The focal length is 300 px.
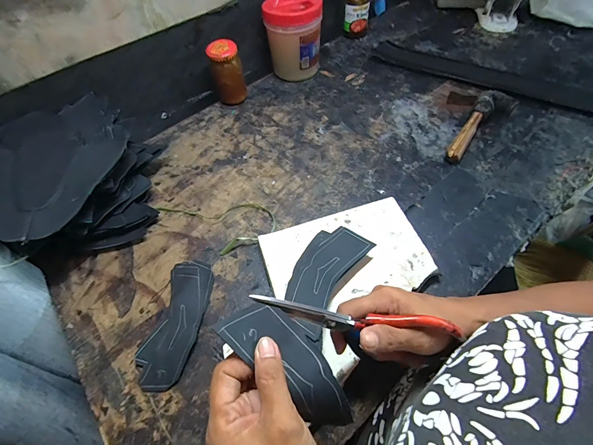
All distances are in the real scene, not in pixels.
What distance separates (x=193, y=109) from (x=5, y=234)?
435 millimetres

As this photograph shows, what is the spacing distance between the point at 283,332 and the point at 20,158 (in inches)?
18.50

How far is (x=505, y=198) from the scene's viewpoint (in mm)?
480

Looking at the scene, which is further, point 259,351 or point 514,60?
point 514,60

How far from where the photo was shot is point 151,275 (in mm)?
448

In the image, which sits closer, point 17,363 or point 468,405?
point 468,405

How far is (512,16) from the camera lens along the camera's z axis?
2.447 feet

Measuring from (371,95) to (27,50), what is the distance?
0.608 metres

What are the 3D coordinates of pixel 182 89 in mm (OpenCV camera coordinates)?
(-246, -288, 645)

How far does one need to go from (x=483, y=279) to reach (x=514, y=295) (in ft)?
0.355

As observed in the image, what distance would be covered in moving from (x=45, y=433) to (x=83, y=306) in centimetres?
20.0

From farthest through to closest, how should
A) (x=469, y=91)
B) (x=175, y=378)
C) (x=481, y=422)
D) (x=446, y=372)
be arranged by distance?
1. (x=469, y=91)
2. (x=175, y=378)
3. (x=446, y=372)
4. (x=481, y=422)

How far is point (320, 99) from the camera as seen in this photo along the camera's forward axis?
647mm

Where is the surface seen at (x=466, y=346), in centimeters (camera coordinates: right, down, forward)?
(14.0, 10.2, 24.6)

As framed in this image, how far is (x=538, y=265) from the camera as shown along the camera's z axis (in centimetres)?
92.0

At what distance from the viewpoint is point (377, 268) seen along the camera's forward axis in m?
0.409

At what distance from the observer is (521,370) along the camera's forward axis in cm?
20.3

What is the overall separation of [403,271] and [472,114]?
0.361 meters

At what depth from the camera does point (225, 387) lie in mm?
210

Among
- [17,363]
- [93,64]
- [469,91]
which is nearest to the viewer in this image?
[17,363]

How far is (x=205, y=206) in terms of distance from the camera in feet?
1.686

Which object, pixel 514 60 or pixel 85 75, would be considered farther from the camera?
pixel 514 60

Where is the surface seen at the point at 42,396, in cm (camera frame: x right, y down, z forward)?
(-36.7, 25.2, 43.1)
